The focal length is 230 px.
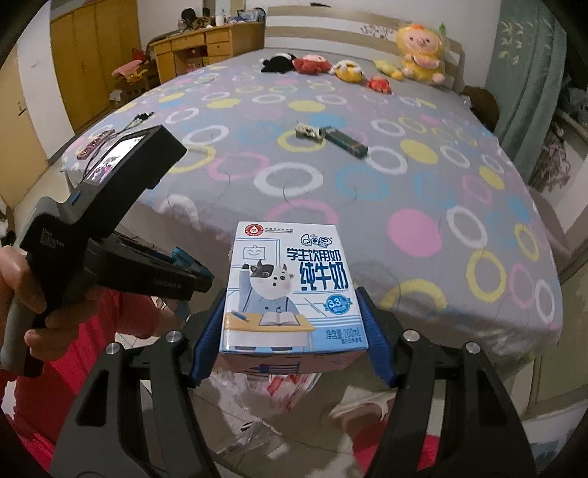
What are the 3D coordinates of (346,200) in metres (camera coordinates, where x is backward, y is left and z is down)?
(-0.351, -0.082, -0.057)

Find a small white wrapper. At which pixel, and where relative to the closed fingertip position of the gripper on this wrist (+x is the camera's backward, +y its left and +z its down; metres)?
[307,131], offset (-0.343, -0.027, -0.271)

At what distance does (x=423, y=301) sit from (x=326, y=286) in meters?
0.235

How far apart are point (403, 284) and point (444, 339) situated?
165 millimetres

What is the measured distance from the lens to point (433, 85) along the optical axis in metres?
1.167

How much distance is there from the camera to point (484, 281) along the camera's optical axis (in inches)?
10.46

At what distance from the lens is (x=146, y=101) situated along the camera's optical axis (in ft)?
2.390

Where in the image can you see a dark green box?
(345, 141)

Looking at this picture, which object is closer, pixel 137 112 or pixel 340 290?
pixel 340 290

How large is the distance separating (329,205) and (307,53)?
1.854 metres

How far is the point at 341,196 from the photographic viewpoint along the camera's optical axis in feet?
1.174

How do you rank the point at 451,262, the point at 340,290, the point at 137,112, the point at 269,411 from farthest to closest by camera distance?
1. the point at 137,112
2. the point at 269,411
3. the point at 451,262
4. the point at 340,290

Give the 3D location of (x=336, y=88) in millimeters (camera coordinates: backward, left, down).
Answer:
(-773, -171, -602)

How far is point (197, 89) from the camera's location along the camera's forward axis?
765 mm

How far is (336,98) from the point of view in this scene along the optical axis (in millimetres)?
679

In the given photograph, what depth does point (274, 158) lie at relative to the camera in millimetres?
416

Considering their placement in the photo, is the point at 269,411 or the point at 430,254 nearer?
the point at 430,254

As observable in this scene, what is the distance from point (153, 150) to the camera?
111 millimetres

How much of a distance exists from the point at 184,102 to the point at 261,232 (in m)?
0.826
